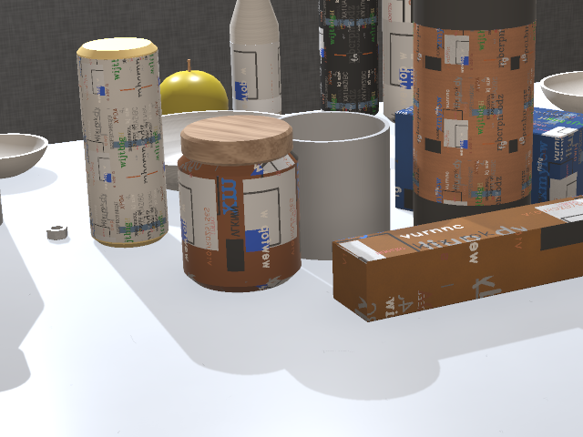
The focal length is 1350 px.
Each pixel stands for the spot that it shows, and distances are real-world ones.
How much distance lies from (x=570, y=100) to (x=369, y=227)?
375mm

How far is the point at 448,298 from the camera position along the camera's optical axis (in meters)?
0.791

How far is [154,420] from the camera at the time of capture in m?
0.662

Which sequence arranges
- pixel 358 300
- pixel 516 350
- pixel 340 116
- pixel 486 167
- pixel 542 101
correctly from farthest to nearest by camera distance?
pixel 542 101 → pixel 340 116 → pixel 486 167 → pixel 358 300 → pixel 516 350

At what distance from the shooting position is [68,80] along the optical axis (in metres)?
3.804

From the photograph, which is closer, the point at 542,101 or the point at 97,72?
the point at 97,72

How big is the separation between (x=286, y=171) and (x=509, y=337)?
0.167m

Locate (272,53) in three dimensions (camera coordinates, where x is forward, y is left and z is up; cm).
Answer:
(117.6, 1.6, 14.4)

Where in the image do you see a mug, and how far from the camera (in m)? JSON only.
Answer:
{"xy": [341, 177], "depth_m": 0.856}

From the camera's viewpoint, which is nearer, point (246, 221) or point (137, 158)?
point (246, 221)

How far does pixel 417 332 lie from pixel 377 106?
0.501m

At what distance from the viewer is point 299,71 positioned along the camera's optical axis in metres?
4.099

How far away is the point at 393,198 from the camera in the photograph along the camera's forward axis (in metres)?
0.996

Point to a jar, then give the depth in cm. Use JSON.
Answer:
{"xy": [240, 203], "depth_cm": 79.8}

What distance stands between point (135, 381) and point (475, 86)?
0.911ft

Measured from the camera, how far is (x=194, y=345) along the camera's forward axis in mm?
748

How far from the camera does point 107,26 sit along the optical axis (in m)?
3.809

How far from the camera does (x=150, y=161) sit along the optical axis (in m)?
0.893

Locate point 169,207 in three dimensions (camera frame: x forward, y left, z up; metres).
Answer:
(0.991, 0.089, 0.008)
